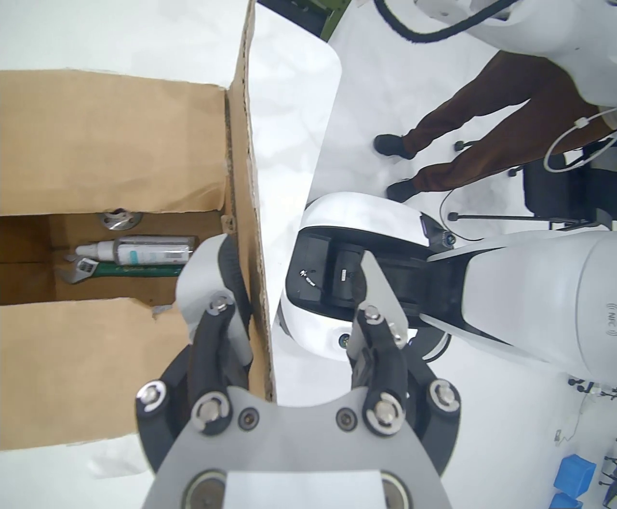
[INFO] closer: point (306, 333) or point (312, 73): point (312, 73)
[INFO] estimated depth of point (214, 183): 20.9 centimetres
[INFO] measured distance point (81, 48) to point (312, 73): 35.3 centimetres
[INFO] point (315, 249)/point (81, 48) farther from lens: point (315, 249)
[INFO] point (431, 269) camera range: 78.5 centimetres
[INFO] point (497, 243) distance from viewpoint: 45.6 centimetres
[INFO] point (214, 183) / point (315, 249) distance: 69.6 centimetres
